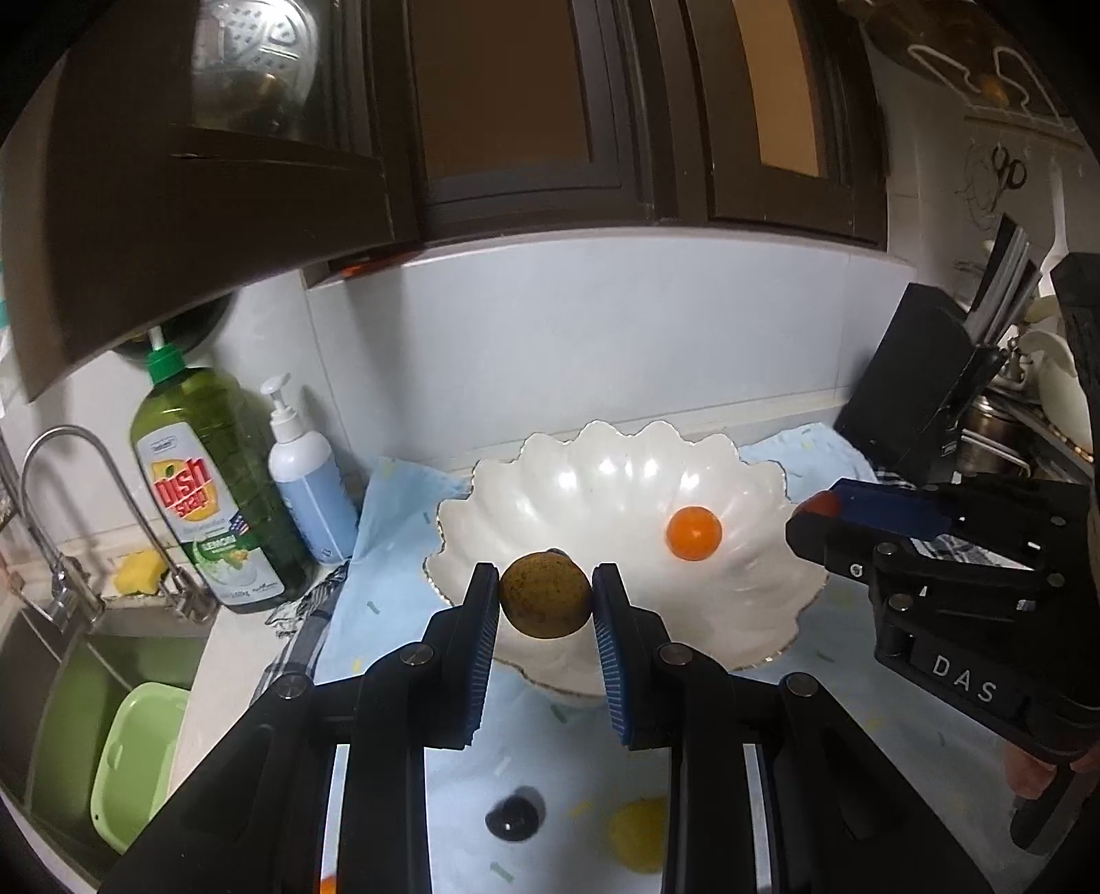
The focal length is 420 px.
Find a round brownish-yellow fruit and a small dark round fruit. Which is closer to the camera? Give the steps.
Round brownish-yellow fruit: pixel (544, 591), depth ≈ 11.0 cm
Small dark round fruit: pixel (513, 820), depth ≈ 16.1 cm
Compare the depths: 11.0 < 16.1
Closer to the camera: round brownish-yellow fruit
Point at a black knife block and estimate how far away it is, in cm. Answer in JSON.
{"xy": [892, 405], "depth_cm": 35.0}
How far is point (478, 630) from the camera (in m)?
0.084
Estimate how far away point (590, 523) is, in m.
0.373
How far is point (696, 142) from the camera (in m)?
0.336
